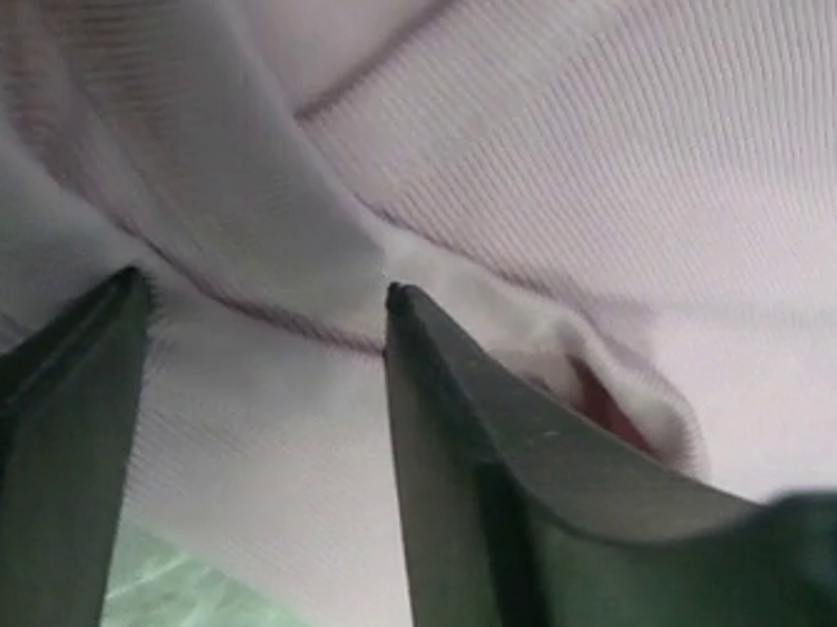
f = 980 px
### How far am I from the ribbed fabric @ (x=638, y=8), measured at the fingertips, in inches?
It measures 2.9 inches.

